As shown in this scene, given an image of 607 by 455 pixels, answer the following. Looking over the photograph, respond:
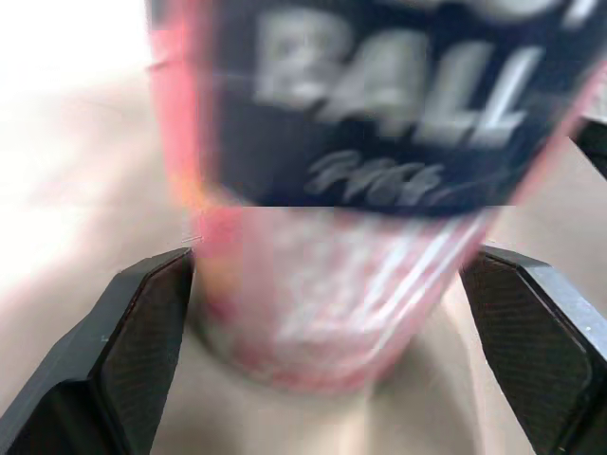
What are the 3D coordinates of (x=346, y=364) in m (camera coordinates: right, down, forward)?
(0.009, 0.030, 0.081)

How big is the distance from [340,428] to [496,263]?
4.9 cm

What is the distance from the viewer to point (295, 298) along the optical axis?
67mm

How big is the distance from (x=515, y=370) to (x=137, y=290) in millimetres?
76

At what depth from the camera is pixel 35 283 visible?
0.315 feet

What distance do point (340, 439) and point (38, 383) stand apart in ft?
0.190

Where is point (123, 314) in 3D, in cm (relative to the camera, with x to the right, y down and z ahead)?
(-3.1, 1.5, 6.4)

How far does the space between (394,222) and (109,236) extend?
86 millimetres

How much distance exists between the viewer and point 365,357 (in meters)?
0.081

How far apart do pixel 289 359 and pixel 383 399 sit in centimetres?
2.6

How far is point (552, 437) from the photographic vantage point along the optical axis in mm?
63

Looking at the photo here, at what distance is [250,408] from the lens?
0.082 meters

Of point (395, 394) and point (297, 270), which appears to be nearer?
point (297, 270)

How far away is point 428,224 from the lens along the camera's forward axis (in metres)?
0.069

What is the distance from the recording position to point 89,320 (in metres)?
0.063

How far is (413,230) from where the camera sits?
0.220ft

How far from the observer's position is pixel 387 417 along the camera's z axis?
0.084 m

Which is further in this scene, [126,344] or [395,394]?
[395,394]

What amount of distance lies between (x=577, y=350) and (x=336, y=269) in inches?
1.60

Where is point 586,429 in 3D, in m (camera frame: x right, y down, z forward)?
(0.046, 0.033, 0.060)
